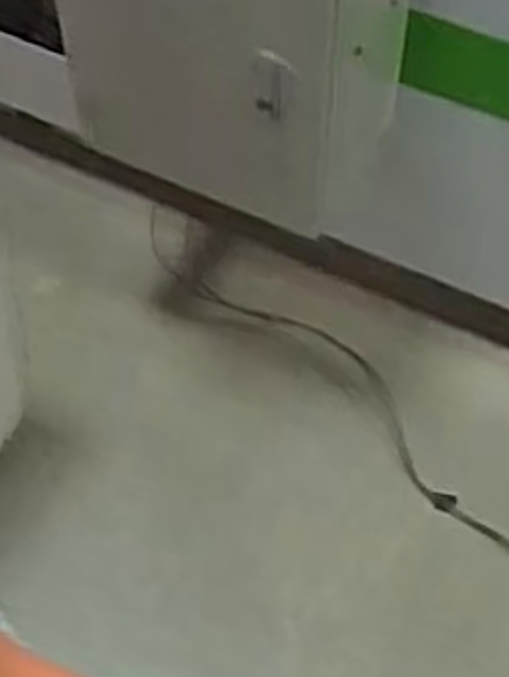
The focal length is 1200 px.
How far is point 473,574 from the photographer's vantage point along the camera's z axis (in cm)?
146.0

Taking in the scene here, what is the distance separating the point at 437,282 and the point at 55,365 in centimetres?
51.9

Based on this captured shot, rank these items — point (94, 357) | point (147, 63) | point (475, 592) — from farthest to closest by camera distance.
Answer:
point (94, 357), point (475, 592), point (147, 63)

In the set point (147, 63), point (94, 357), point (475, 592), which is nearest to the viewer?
point (147, 63)

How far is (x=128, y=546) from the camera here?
1548 mm

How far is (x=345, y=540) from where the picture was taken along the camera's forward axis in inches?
59.38

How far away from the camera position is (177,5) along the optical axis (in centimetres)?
113.8

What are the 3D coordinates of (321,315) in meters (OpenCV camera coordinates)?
(0.095, -0.031, 1.723)

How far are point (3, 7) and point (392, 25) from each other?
25.08 inches

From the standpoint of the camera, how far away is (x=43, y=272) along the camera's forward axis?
1.66 m

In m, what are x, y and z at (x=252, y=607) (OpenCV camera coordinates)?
(-0.002, 0.344, 1.511)

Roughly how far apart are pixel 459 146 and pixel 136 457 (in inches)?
22.34

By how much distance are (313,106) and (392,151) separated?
322 millimetres

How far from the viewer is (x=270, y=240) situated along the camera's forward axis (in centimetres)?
173.4

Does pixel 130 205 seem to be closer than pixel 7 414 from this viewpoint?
No

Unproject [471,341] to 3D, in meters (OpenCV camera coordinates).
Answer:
(0.292, 0.006, 1.638)

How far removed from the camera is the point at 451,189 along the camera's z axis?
4.819 ft

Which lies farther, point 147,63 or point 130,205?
point 130,205

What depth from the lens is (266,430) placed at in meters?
1.57

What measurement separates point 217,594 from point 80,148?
2.305 feet

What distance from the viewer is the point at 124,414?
1.60m

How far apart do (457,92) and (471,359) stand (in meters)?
0.42
